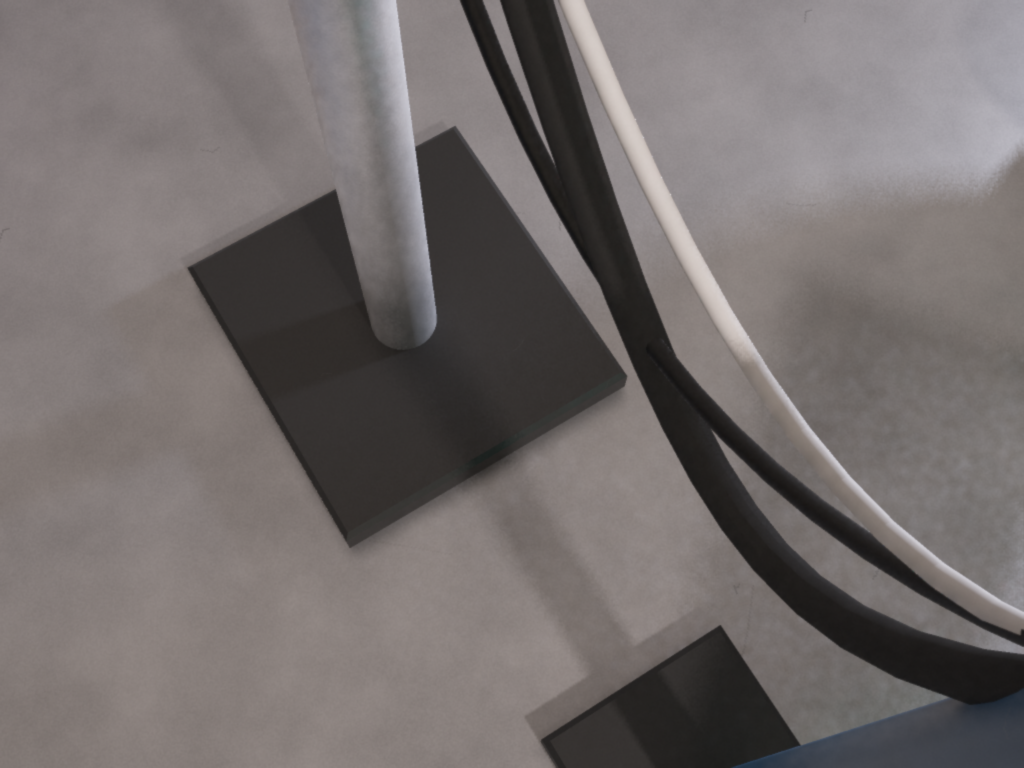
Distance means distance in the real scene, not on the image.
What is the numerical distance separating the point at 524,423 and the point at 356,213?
0.119 meters

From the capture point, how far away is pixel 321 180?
50.3 cm

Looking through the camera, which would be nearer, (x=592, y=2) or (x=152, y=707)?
(x=152, y=707)

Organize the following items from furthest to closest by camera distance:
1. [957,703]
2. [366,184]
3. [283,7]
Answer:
[283,7]
[366,184]
[957,703]

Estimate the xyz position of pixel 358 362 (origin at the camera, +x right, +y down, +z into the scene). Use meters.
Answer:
(-0.055, -0.008, 0.461)

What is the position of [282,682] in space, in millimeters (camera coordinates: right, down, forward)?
(-79, 102, 437)

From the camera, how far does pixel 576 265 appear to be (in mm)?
491

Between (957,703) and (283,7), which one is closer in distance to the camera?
(957,703)

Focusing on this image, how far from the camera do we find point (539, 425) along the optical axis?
455 mm

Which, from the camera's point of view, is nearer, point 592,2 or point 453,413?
point 453,413

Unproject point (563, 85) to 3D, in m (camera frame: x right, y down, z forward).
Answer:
(0.008, -0.044, 0.189)

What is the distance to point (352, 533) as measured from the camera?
441 mm

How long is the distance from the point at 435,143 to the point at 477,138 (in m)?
0.024

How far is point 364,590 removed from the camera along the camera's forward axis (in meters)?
0.448

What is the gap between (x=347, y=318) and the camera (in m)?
0.467

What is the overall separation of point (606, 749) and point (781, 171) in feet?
0.769

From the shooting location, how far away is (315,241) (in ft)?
1.565

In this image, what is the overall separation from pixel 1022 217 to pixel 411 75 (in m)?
0.248

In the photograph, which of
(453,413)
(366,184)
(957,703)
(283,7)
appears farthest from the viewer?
(283,7)

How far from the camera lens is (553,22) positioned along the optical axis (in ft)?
0.605

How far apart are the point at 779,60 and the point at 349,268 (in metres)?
0.198

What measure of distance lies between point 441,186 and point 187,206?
0.101m

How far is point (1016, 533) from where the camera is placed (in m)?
0.456
